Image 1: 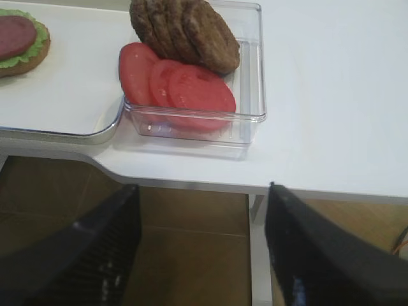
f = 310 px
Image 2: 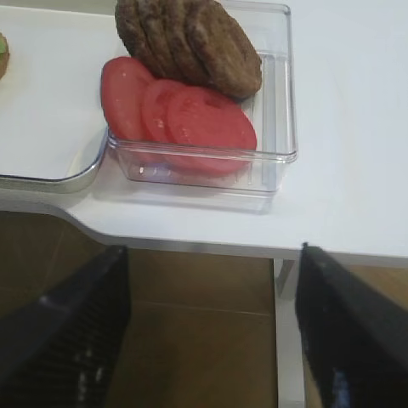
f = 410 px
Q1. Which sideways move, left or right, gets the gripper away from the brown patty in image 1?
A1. right

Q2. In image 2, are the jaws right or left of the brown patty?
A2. right

